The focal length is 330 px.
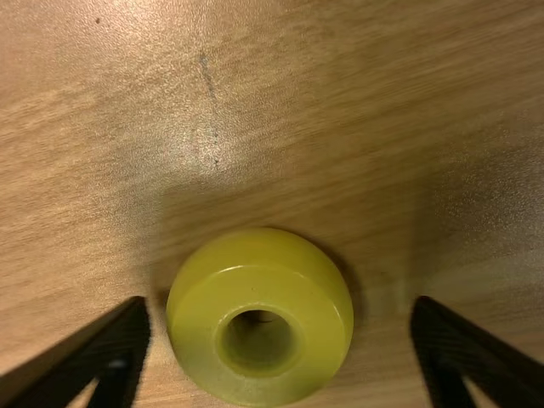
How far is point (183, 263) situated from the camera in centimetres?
9.8

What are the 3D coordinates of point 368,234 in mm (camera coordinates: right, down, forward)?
(26, 9, 93)

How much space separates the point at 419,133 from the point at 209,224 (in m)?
0.06

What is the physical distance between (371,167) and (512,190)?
0.129ft

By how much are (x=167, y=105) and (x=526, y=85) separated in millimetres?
89

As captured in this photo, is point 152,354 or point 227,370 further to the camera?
point 152,354

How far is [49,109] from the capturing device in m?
0.09

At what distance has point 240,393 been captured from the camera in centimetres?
8.6

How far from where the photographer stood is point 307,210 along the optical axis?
0.09m

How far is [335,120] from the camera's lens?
84mm

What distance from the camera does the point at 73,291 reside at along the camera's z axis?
10.2 cm

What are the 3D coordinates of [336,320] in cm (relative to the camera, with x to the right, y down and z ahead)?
(1.4, 2.8, 7.8)

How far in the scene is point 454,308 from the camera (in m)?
0.10

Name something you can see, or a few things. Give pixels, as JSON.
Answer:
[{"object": "yellow ring", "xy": [323, 341]}]

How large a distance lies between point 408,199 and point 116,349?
0.272 feet

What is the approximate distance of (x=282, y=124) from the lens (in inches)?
3.34

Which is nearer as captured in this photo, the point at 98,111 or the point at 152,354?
the point at 98,111
